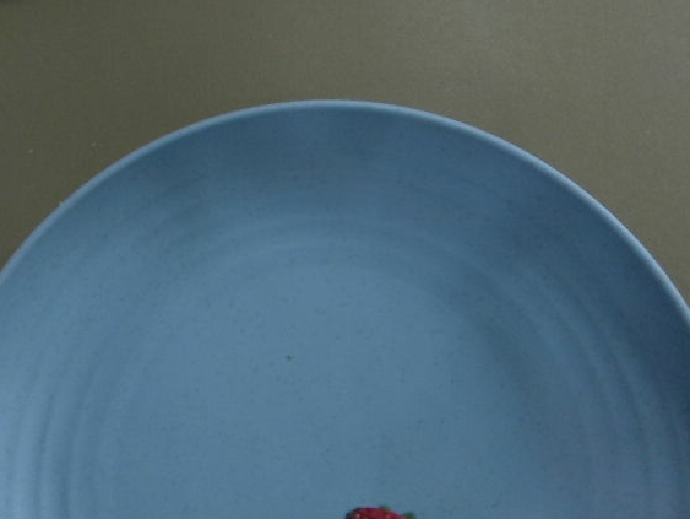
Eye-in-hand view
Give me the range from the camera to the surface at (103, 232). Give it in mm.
~176 millimetres.
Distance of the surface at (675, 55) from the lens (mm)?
~199 millimetres.
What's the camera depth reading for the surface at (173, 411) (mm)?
~183 millimetres.
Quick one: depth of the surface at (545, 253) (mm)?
~176 millimetres.
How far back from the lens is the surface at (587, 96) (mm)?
~198 millimetres.
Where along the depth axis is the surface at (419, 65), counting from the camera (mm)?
~203 millimetres.
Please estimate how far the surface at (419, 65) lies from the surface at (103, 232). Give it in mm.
~123 millimetres.
